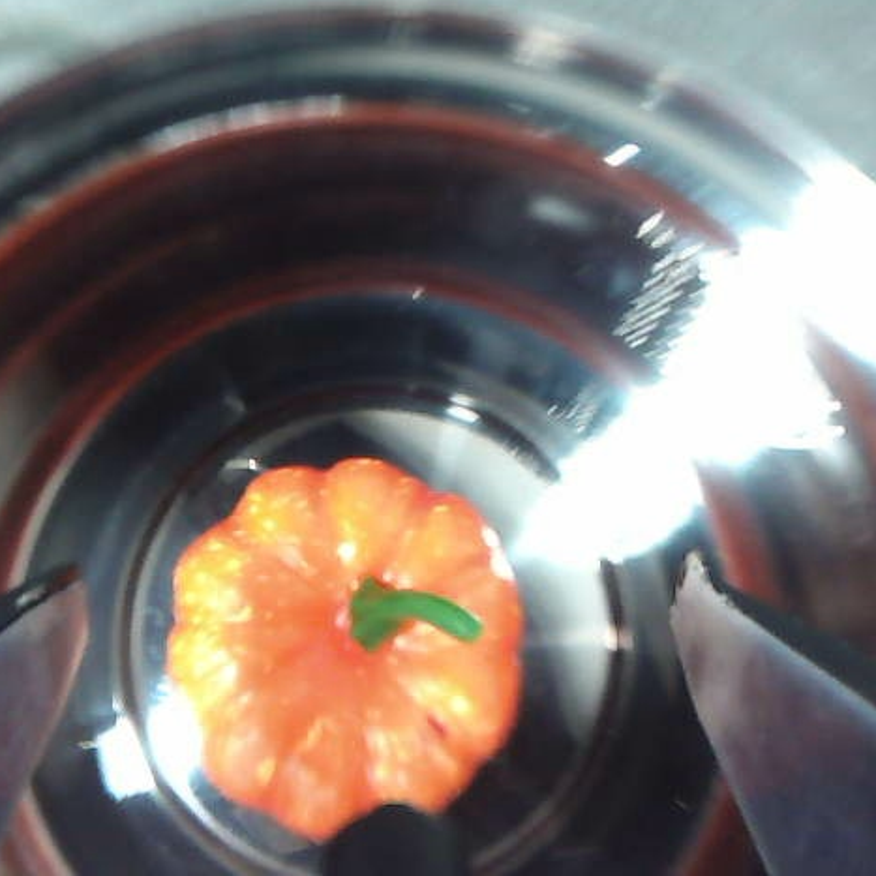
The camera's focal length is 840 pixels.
Seen from the hand camera, aiming at the stem at (381, 608) calls for a shift down.
Only counting the approach direction, the stem at (381, 608) is forward of the fingertip plane by 0.026 metres.
